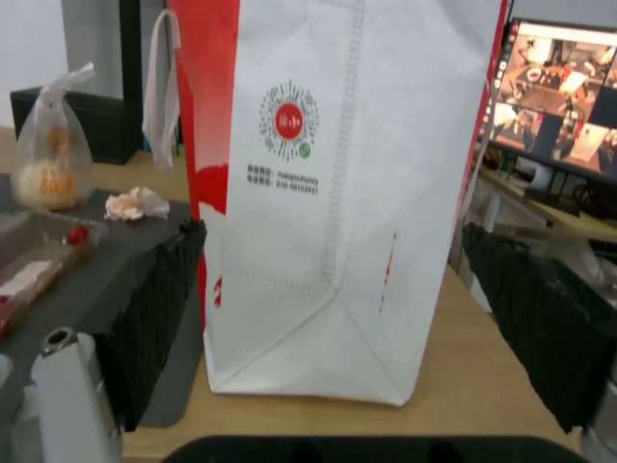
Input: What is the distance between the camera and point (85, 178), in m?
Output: 0.553 meters.
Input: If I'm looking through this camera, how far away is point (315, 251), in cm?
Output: Point (315, 251) sits about 26.5 centimeters away.
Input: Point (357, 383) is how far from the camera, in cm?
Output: Maybe 29.5 centimeters.
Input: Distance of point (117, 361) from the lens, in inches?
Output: Estimated at 2.8 inches.
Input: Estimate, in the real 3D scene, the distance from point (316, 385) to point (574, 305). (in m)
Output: Approximately 0.240 meters.
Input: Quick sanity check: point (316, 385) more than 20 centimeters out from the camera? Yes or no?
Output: Yes
